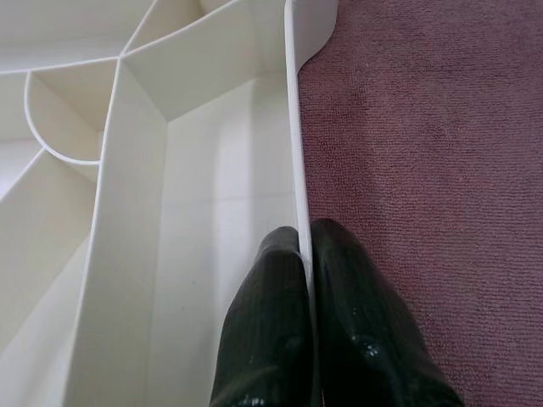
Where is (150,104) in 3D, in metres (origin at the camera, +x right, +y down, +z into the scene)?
(-0.054, -0.044, 0.152)

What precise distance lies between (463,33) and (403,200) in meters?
0.082

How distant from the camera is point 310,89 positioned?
152 mm

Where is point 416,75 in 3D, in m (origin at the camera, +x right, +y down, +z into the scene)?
(0.059, -0.054, 0.144)

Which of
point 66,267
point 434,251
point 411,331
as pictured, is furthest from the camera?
point 66,267

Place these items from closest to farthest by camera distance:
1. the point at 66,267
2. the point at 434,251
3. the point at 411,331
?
the point at 411,331 → the point at 434,251 → the point at 66,267

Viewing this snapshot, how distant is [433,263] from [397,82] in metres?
0.076

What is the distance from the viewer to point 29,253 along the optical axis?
0.133 m

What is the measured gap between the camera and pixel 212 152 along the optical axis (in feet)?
0.498

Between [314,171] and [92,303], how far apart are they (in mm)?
88

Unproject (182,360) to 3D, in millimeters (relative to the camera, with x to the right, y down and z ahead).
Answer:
(-30, 52, 116)

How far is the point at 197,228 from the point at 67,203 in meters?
0.055

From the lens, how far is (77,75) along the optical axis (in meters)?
0.141

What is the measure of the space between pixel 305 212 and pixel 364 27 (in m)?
0.117

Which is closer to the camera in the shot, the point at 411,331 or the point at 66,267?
the point at 411,331

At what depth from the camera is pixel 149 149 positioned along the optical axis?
145mm

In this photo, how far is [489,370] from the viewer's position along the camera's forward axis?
0.330 ft

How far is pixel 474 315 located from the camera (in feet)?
0.350

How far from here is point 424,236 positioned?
118 millimetres

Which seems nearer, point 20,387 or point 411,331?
point 411,331

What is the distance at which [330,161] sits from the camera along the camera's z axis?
137 mm

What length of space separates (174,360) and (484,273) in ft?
0.347

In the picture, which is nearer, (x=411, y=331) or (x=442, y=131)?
(x=411, y=331)
